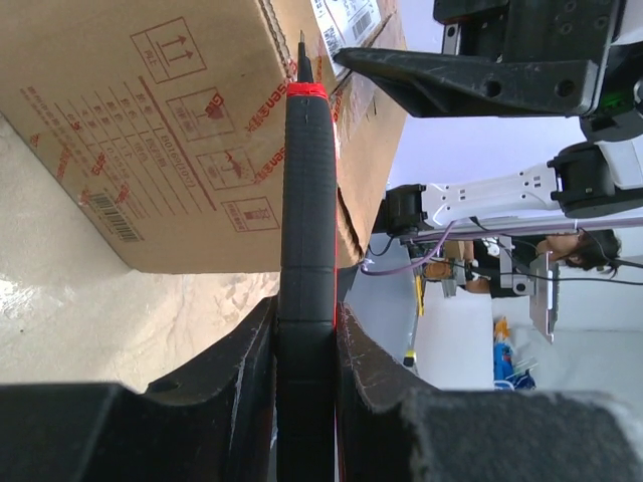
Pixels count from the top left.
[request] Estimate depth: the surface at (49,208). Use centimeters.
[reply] Approximately 25.0 cm.
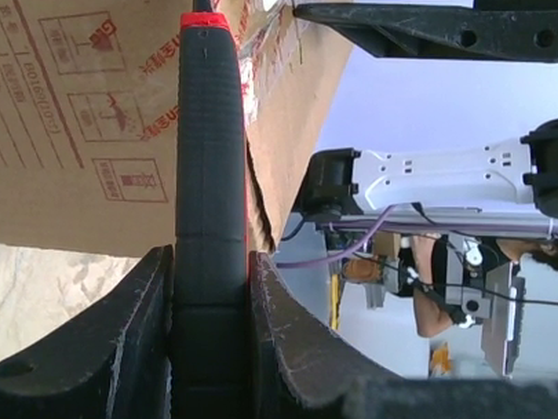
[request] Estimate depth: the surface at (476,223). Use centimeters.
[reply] Approximately 100.8 cm.
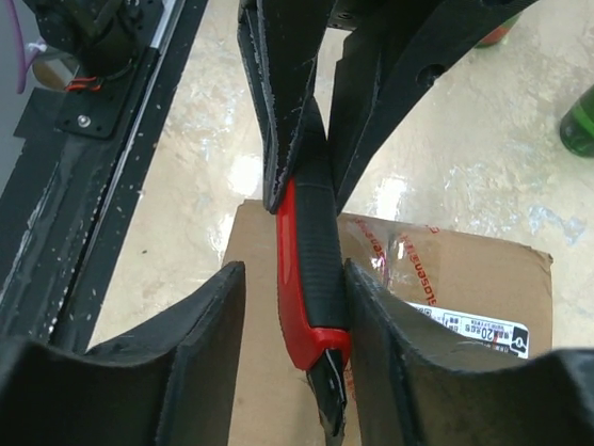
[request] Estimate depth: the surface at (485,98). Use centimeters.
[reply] Approximately 47.4 cm.
